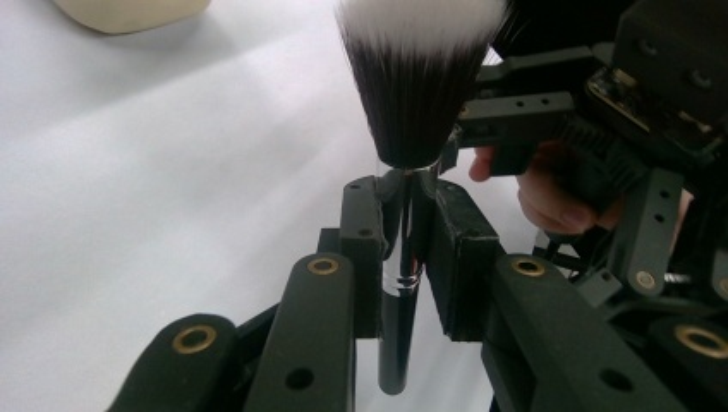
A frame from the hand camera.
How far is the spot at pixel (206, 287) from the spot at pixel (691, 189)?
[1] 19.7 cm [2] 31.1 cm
1
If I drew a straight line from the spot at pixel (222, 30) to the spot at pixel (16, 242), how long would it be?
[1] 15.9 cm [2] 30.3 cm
1
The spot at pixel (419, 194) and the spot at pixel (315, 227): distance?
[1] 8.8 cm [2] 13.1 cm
2
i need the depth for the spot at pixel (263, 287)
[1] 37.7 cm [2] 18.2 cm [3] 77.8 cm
2
